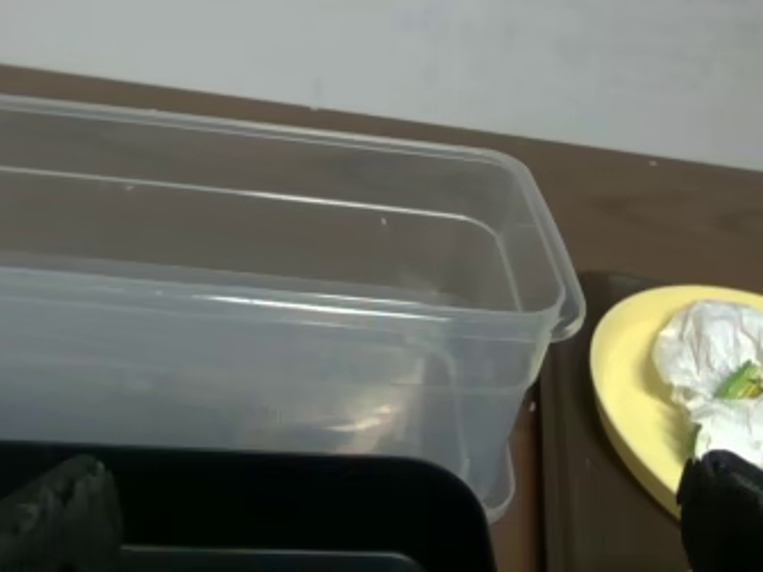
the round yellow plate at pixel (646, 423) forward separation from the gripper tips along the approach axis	8 in
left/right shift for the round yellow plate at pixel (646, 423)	Right: 5 in
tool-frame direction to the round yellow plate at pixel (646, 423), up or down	Down
